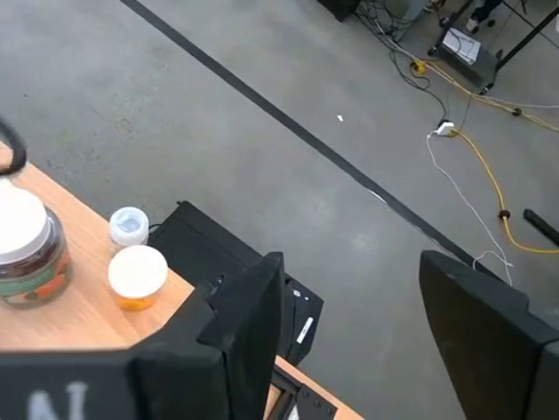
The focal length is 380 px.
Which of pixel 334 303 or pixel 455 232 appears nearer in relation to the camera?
pixel 334 303

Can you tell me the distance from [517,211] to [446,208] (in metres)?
0.624

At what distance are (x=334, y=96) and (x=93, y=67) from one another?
4.127 feet

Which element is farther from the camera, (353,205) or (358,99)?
(358,99)

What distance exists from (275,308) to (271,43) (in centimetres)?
241.7

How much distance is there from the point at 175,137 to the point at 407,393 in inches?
58.91

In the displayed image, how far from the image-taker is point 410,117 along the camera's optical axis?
241.3cm

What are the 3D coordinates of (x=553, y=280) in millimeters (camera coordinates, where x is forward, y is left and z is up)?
(2148, -1684, -433)

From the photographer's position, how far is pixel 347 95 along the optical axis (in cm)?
230.5

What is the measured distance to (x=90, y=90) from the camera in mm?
1723

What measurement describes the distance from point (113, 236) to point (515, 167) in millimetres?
2887

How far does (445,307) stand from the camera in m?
0.086

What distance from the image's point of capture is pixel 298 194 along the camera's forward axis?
72.17 inches

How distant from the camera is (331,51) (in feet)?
8.043

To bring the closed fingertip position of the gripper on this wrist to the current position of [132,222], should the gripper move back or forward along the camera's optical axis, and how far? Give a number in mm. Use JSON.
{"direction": "forward", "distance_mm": 248}

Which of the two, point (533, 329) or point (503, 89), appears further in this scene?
point (503, 89)

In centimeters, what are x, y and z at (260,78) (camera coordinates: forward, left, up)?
(211.4, 10.0, 72.3)

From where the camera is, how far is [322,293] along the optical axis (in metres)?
1.623

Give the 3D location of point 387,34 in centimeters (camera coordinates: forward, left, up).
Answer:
(273.9, -80.2, 130.1)

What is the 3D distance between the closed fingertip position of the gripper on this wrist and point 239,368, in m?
0.047

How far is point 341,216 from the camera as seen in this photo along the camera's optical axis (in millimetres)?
1859

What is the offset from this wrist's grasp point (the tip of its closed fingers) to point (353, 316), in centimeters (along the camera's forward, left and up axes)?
(151.3, -30.2, -44.4)

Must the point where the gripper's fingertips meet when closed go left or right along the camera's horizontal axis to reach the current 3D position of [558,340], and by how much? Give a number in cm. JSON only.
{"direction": "right", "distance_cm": 2.3}

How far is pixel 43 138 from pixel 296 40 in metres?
1.534

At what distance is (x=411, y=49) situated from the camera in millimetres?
2798

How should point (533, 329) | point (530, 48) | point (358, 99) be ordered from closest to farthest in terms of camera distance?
point (533, 329)
point (358, 99)
point (530, 48)

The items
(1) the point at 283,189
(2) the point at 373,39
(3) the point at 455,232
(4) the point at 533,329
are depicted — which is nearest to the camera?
(4) the point at 533,329
